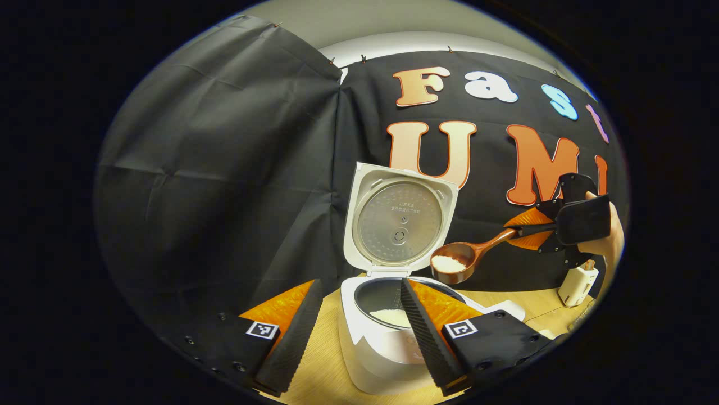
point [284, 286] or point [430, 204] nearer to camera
Point [430, 204] is closer to the camera.
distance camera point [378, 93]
Maybe 28.4 inches.
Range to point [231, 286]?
Point [231, 286] sits about 17.3 inches away.
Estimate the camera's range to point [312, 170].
It's about 27.6 inches away.
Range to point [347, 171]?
Depth: 29.8 inches.
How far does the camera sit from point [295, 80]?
Approximately 23.6 inches.
